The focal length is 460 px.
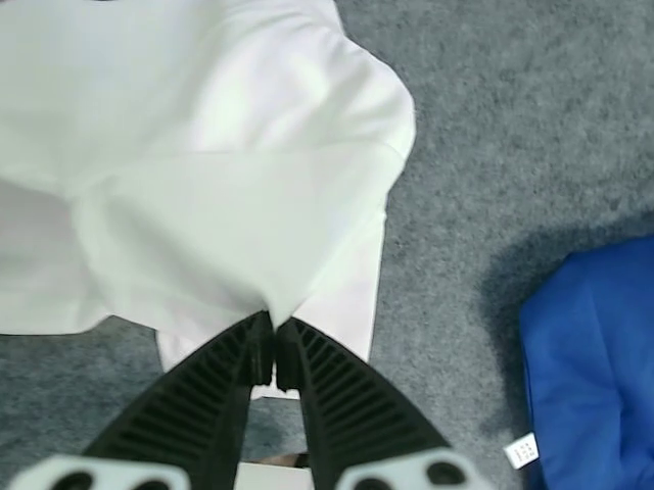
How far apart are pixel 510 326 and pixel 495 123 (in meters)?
0.11

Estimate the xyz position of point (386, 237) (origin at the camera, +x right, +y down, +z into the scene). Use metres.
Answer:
(0.029, -0.004, 0.247)

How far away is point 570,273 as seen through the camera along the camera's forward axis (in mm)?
229

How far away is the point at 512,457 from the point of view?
263 mm

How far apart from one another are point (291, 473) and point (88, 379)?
0.12 m

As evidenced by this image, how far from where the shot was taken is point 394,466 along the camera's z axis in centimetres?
7.7

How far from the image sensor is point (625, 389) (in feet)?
0.77

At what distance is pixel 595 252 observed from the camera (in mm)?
236

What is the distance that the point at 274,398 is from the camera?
255mm

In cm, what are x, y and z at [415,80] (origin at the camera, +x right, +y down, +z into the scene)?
(4.2, -8.5, 23.8)

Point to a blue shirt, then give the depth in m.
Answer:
(598, 379), 0.233 m

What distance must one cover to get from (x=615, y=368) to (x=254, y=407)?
0.19 meters

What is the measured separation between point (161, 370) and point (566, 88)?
0.860ft

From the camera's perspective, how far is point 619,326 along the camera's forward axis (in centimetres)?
22.6

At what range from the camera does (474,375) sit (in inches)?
10.16
